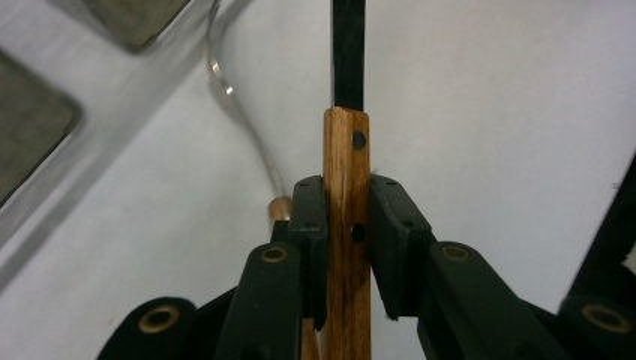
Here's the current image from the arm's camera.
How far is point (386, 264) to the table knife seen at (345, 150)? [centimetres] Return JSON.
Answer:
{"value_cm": 2.9}
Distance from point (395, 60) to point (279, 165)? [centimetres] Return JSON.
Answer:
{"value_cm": 8.4}
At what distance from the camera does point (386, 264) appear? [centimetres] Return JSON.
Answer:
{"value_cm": 7.7}
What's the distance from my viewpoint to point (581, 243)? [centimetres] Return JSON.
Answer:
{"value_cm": 16.1}
